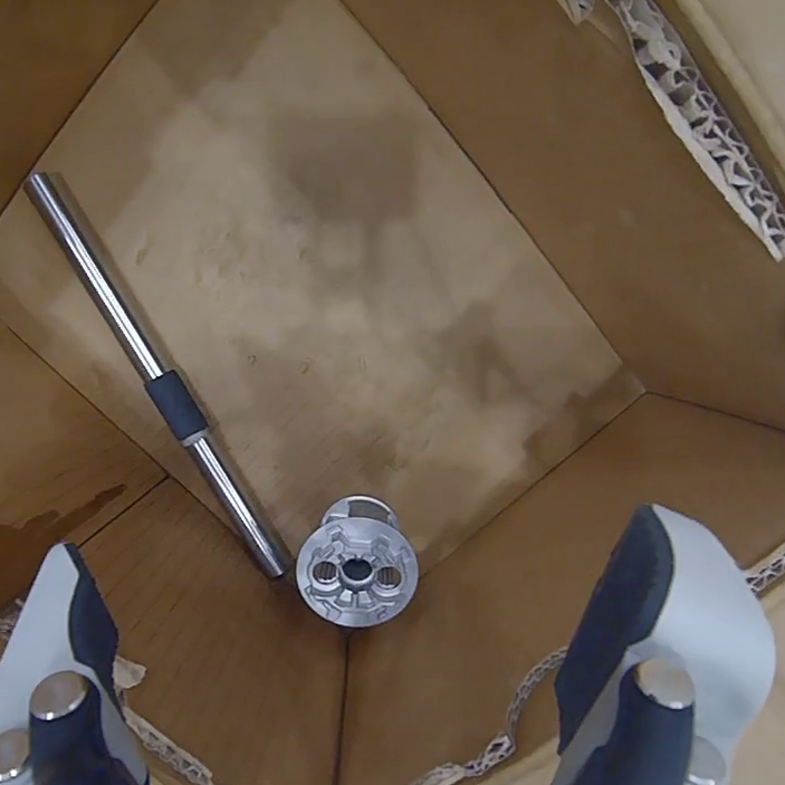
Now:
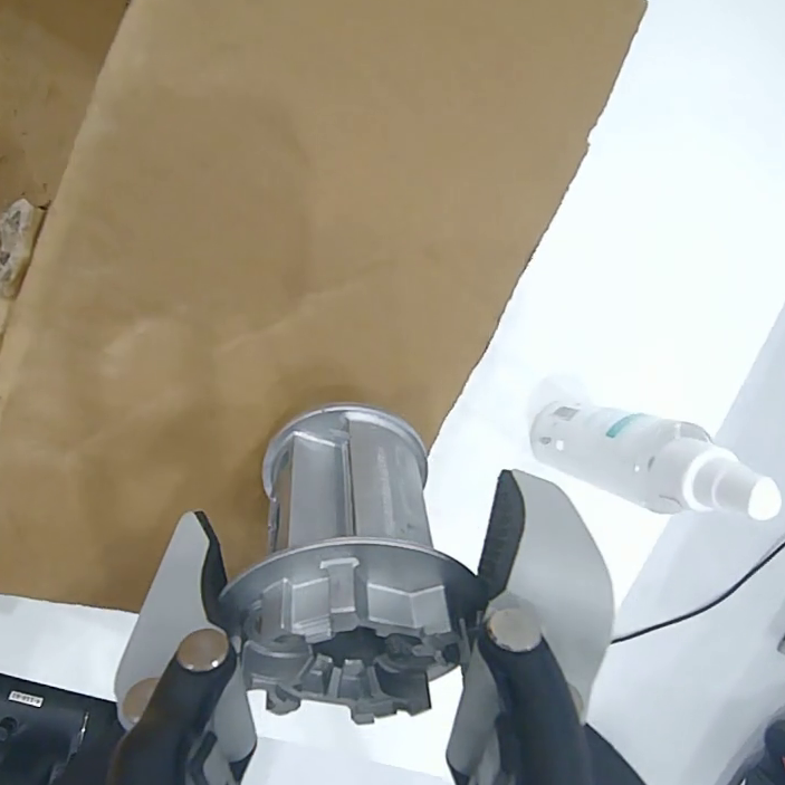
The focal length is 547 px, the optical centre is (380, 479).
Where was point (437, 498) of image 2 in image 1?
hidden
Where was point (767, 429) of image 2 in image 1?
out of view
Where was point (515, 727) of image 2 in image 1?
on the gripper
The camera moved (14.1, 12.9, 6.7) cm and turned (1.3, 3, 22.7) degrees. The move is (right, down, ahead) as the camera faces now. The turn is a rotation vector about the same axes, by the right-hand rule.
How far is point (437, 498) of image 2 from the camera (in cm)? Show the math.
Same point in image 1: hidden, so can't triangulate
Depth ≈ 31.7 cm
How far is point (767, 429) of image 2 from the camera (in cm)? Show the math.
Same point in image 1: out of view, so can't triangulate
Depth ≈ 103.7 cm
